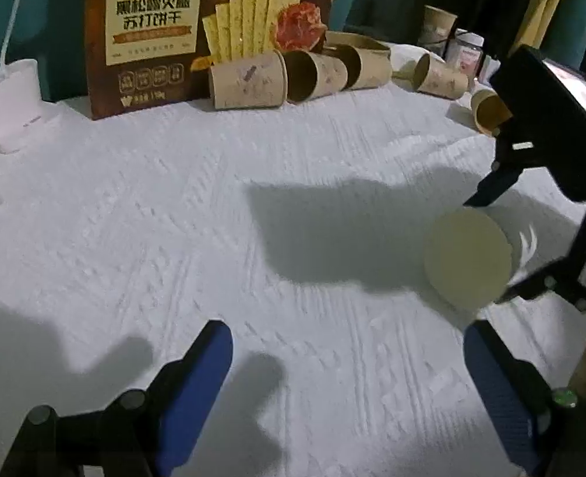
Q: Point to the cracker box, then give the depth in mm.
A: (x=211, y=6), 349 mm
Q: I want to know how far pixel (x=442, y=452) is from the camera. Roughly is fine. Use a full sentence.
A: Pixel (x=442, y=452) is at a depth of 158 mm.
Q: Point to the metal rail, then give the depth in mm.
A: I don't see the metal rail anywhere in the frame.
